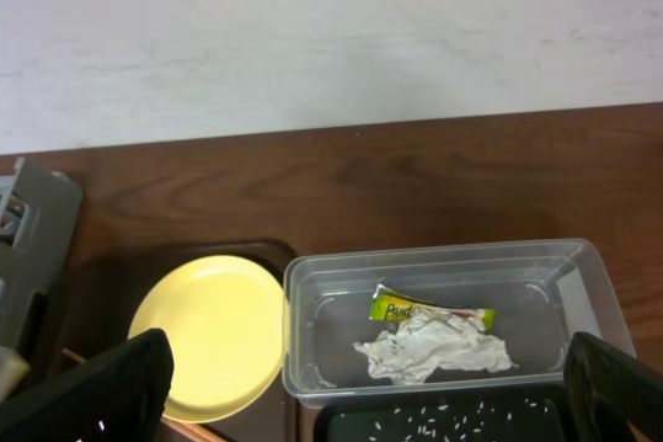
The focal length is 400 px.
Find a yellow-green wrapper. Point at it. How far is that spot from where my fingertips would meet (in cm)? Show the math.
Where the fingertips would meet: at (362, 366), depth ≈ 9.5 cm
Yellow-green wrapper: at (393, 303), depth ≈ 46.7 cm
Forward = object depth - fingertip depth = 46.7 - 9.5 = 37.2 cm
Right of the fingertips ≈ 3.5 cm
Down from the fingertips ≈ 6.3 cm
Distance = √(forward² + right² + down²) = √(37.2² + 3.5² + 6.3²) = 37.9 cm
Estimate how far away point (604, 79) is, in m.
0.579
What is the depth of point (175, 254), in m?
0.520
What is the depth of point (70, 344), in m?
0.468
